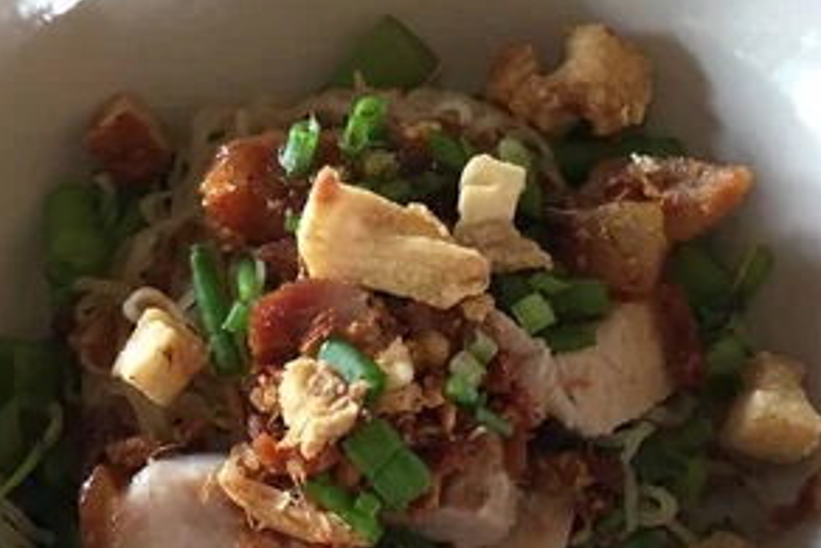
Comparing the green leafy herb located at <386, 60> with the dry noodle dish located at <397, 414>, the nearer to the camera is the dry noodle dish.
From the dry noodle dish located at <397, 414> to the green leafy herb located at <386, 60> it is 7.1 cm.
